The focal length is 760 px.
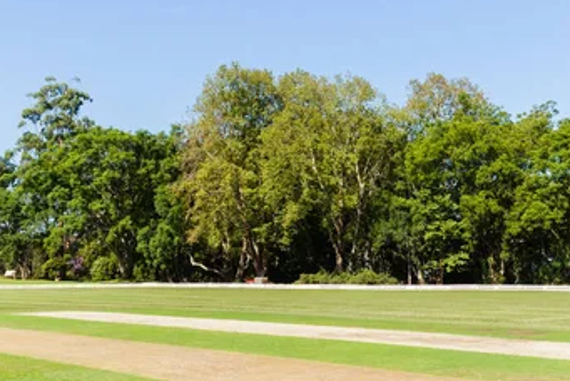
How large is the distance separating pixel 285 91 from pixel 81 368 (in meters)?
58.8

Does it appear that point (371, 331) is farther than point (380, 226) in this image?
No

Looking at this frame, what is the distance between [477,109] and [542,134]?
294 inches

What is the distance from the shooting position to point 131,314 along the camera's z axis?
29147 mm

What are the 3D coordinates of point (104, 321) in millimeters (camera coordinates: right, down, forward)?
(-6122, 4455, 25804)

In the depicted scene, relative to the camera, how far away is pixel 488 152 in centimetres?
6290

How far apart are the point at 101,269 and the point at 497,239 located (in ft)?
133

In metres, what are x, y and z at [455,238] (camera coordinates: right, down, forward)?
(14.53, 4.06, 64.61)

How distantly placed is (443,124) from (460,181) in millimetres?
5356

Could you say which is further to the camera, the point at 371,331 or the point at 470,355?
the point at 371,331

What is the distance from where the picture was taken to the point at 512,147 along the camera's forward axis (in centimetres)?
6229

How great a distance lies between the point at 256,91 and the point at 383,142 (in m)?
13.7

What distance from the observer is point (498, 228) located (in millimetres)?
63069

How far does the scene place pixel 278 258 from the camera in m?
78.6

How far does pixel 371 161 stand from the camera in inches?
2701

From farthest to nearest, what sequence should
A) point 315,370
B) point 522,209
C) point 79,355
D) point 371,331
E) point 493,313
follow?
point 522,209 → point 493,313 → point 371,331 → point 79,355 → point 315,370

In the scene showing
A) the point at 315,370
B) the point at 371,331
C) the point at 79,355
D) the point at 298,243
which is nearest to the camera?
the point at 315,370

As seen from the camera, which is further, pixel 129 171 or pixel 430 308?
pixel 129 171

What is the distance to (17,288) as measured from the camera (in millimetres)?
66768

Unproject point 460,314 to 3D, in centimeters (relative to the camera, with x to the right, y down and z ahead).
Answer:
(655, 464, 2814)

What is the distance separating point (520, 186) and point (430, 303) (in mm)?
27097

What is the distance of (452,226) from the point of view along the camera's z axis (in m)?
62.4

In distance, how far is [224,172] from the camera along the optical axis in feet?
223
